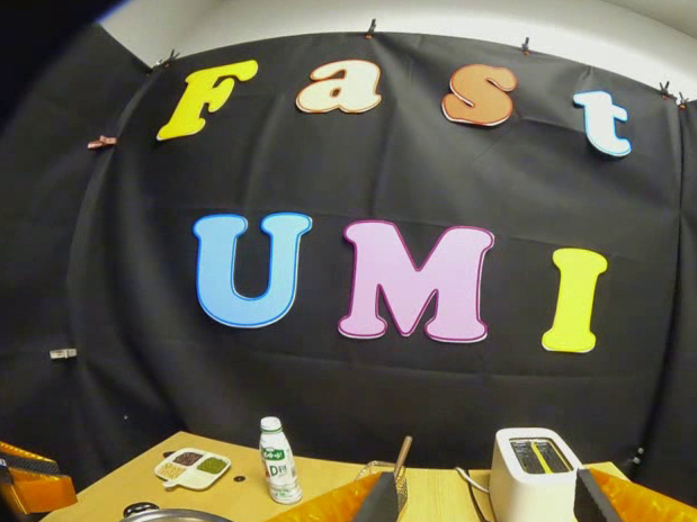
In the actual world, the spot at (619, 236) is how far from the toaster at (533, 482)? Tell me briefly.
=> Estimated: 832 mm.
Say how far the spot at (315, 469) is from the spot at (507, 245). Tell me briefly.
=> 792 mm or so.
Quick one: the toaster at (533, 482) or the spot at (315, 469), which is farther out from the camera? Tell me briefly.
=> It's the spot at (315, 469).
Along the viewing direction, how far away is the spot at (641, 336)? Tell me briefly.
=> It's 779 mm away.
